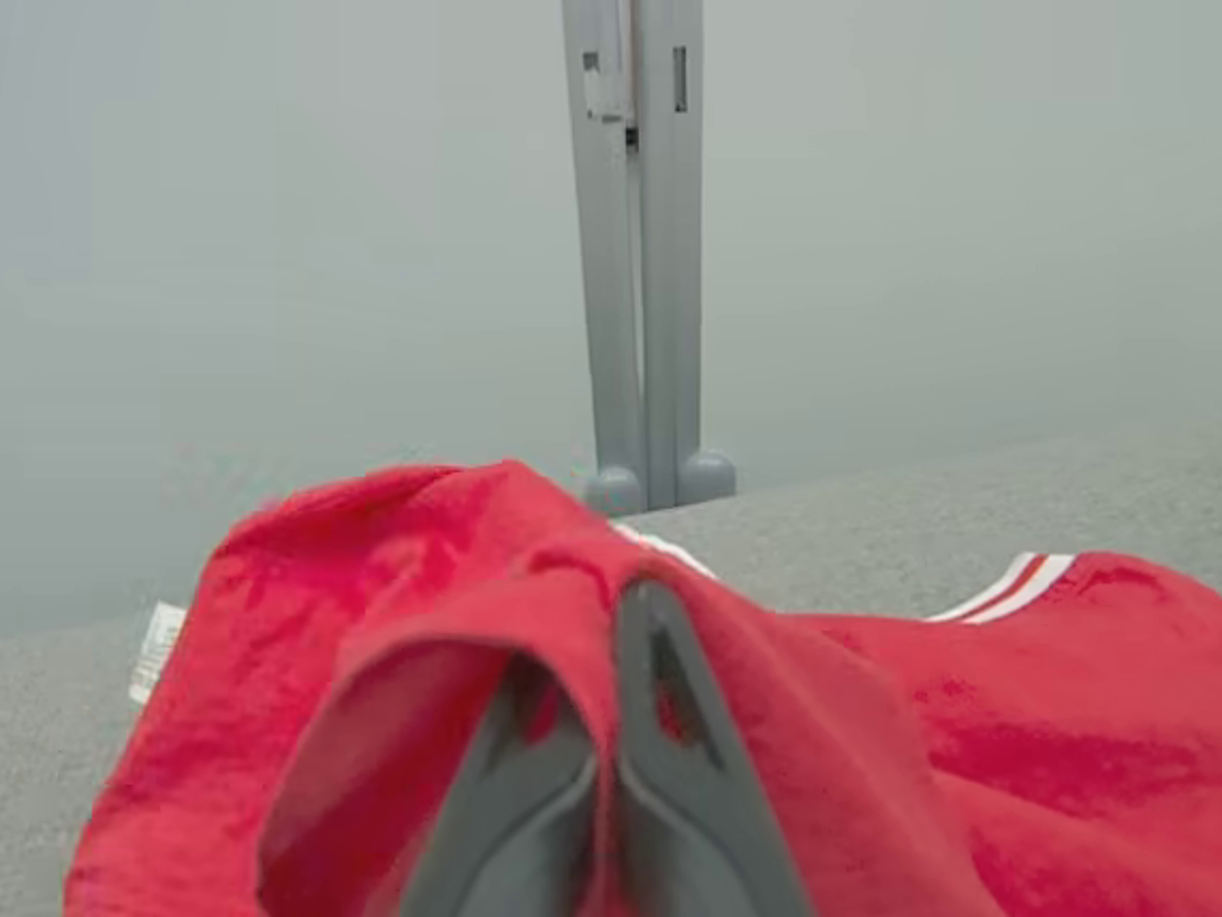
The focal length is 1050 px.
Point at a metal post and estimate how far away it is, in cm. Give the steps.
Pixel: (633, 169)
Edge pixels: (574, 170), (702, 164)
Apparent span = √((702 - 574)² + (170 - 164)²) = 128 px
True span ≈ 7.7 cm
Depth = focal length · true span / apparent span = 1050 · 7.7 / 128 = 63.2 cm
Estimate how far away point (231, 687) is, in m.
0.261
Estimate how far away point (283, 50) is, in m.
0.546
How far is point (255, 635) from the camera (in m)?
0.264
